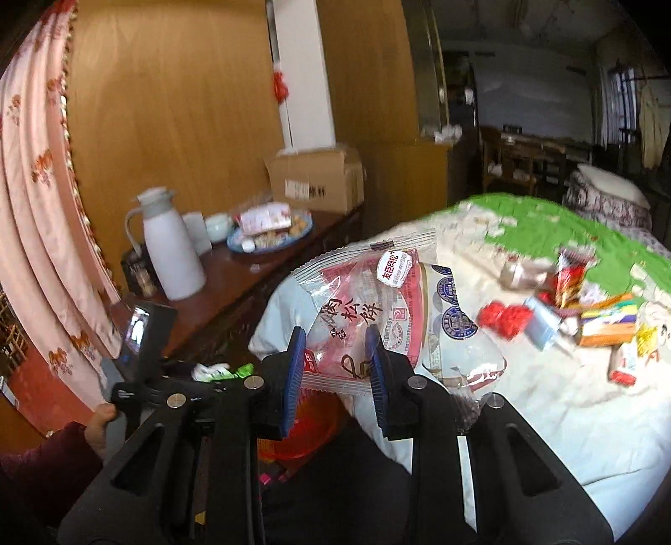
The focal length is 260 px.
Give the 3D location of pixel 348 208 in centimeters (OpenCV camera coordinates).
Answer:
(4.6, -25.2, 106.1)

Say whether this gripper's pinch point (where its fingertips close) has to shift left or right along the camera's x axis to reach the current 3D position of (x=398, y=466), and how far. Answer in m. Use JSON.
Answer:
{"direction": "right", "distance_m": 0.065}

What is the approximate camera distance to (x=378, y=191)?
116.7 centimetres

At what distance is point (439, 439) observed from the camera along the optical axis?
2.08 inches

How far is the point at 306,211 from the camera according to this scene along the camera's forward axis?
111.7cm

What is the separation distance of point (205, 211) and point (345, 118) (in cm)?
76.9

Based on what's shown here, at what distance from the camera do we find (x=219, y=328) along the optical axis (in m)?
0.60

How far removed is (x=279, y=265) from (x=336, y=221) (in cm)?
35.0

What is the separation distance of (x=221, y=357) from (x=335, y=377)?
621 millimetres

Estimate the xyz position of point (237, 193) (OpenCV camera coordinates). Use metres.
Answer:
(-0.458, -0.348, 1.091)

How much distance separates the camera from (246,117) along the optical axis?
1.02m

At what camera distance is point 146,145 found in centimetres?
66.9

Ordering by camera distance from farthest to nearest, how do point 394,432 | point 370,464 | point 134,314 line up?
1. point 370,464
2. point 134,314
3. point 394,432

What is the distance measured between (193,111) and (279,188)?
549 mm

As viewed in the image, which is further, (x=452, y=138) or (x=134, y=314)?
(x=452, y=138)

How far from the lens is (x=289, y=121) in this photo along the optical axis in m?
1.22

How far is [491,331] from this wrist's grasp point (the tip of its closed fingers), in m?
0.27

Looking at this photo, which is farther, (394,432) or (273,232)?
(273,232)

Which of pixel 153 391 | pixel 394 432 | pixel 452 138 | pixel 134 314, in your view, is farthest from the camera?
pixel 452 138

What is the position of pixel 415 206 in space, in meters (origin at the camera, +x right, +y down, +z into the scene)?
(0.357, -0.284, 1.117)

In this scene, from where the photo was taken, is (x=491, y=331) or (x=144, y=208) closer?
(x=491, y=331)

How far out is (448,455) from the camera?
47 millimetres

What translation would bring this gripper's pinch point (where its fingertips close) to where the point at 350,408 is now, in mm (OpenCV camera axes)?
(15, 126, 141)

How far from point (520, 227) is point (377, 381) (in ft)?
2.12

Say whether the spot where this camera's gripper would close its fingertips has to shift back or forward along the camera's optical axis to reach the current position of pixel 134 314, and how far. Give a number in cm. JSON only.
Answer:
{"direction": "forward", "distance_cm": 7.0}

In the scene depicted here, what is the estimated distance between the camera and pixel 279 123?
47.46 inches

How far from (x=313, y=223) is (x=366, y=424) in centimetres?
83.8
